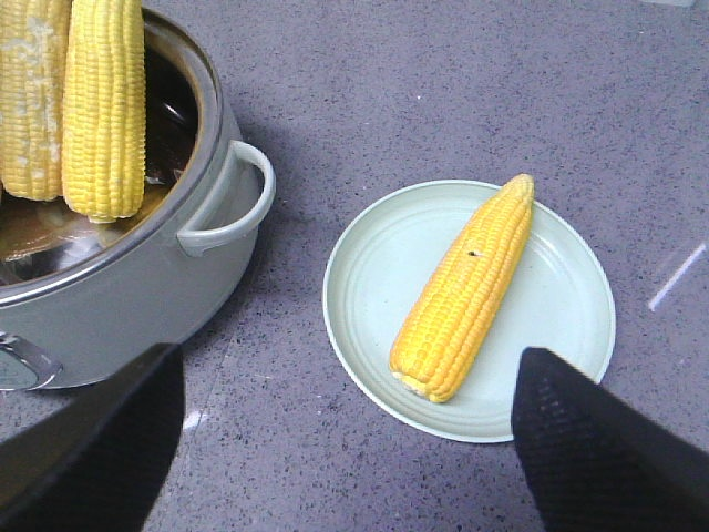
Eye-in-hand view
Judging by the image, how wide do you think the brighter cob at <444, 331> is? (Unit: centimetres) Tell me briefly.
The real width of the brighter cob at <444, 331> is roughly 4.5 centimetres.
